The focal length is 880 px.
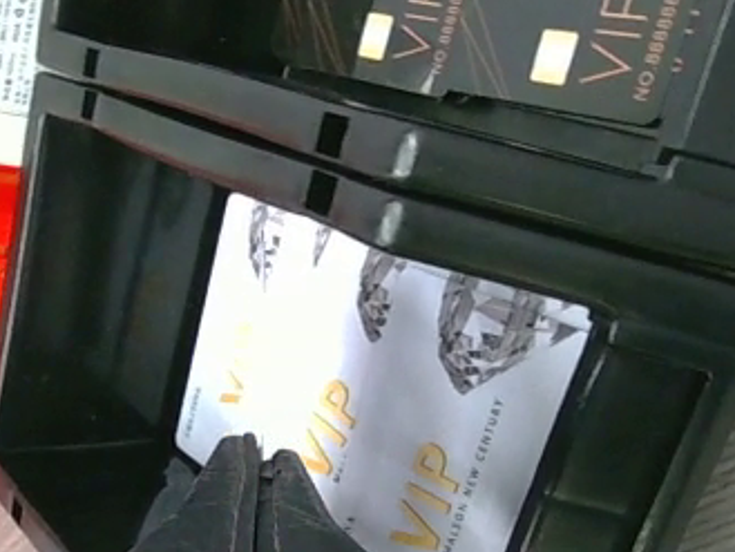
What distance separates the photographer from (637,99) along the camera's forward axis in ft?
0.598

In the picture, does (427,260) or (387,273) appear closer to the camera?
(427,260)

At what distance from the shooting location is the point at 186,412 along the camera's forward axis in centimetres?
27.3

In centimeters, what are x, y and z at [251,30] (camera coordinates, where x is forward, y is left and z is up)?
(25.9, 3.4, 7.1)

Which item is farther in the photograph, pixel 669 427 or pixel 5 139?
pixel 5 139

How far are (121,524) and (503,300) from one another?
0.126m

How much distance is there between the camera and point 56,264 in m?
0.241

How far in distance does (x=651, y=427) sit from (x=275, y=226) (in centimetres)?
13.0

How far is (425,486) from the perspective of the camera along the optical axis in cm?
19.7

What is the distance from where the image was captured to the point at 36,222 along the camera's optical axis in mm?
231

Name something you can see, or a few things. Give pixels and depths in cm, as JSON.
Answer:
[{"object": "pale card", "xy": [450, 412], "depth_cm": 19.3}]

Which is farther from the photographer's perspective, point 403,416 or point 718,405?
point 403,416

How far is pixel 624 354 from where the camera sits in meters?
0.145

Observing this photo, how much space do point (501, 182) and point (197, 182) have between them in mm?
148

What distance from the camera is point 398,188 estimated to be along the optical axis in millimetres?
139

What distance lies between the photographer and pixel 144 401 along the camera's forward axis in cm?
27.7

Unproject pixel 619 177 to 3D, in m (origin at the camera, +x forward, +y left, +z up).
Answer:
(0.137, -0.037, 0.014)

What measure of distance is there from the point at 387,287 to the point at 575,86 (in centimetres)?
5.8
